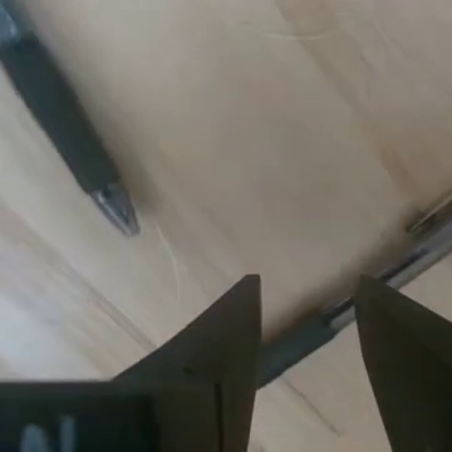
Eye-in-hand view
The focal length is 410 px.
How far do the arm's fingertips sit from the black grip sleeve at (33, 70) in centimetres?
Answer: around 9.4 centimeters
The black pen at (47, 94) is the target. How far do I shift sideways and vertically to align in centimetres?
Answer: 7.1 centimeters left / 5.1 centimeters up
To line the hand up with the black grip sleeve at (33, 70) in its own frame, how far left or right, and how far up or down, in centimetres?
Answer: 7.3 centimeters left / 5.6 centimeters up
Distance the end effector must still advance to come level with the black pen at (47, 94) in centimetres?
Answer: around 1.4 centimeters
